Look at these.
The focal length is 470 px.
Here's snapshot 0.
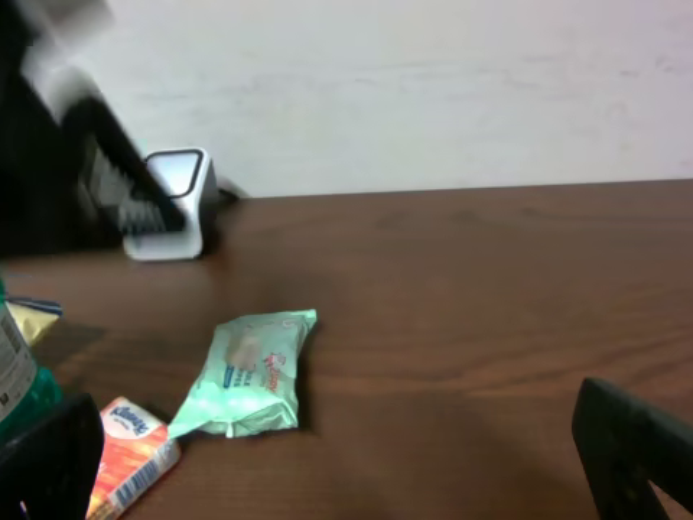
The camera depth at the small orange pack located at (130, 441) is 26.6 cm.
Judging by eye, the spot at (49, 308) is 35.2 cm from the camera.
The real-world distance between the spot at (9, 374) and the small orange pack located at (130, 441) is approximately 8.6 cm.
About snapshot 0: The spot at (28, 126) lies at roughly 14.9 cm from the camera.
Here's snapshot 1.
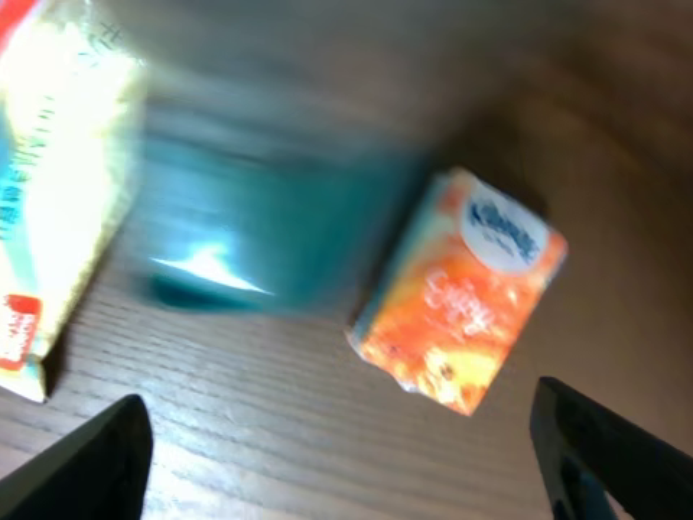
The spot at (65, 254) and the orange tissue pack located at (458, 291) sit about 13.5 cm from each other.
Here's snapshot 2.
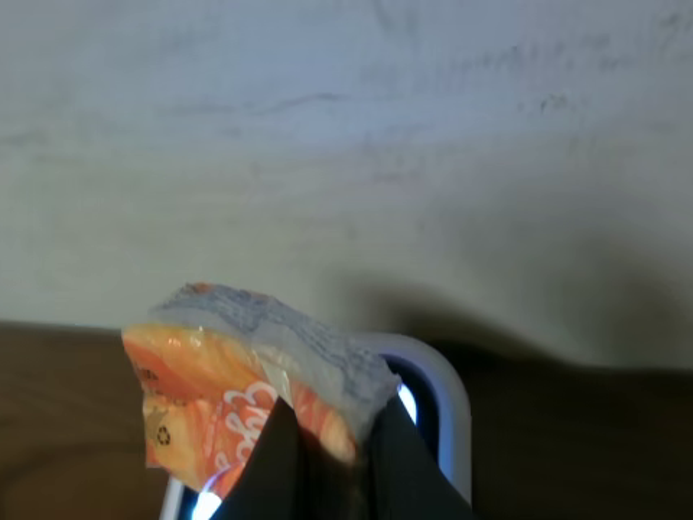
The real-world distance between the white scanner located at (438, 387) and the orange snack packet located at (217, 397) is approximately 6.0 cm.
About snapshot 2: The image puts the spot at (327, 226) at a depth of 19.0 cm.
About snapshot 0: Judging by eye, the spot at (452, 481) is 26.4 cm from the camera.
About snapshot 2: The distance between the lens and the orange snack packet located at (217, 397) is 10.8 cm.
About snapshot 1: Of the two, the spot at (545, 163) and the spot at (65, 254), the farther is the spot at (545, 163).
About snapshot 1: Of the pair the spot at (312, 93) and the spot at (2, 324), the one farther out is the spot at (312, 93).
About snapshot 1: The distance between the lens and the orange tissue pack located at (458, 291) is 16.8 cm.
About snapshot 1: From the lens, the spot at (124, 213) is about 17.5 cm away.
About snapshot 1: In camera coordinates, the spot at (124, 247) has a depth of 17.9 cm.
